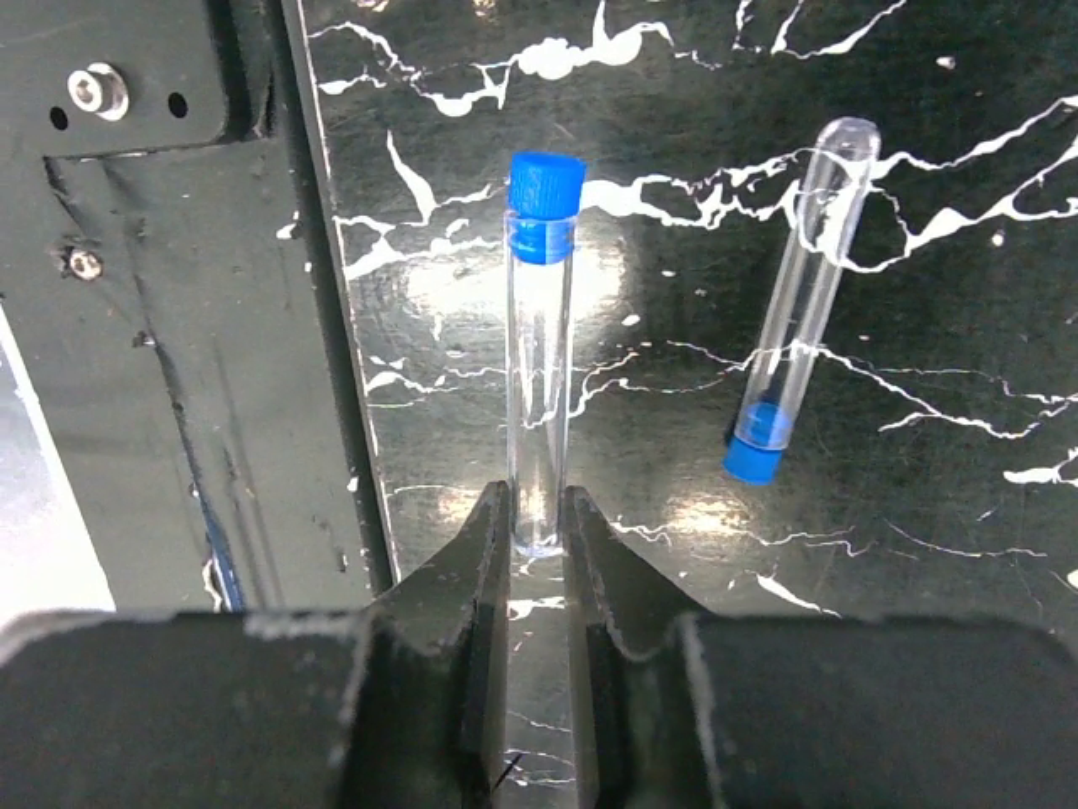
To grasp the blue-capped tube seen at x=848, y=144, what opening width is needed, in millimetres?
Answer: 14 millimetres.
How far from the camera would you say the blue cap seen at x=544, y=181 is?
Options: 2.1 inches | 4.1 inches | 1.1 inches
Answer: 4.1 inches
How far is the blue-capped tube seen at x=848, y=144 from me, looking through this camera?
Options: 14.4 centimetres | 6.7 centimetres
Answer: 14.4 centimetres
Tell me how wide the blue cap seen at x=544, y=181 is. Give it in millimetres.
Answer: 11 millimetres.
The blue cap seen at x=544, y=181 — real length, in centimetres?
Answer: 1.7 centimetres.
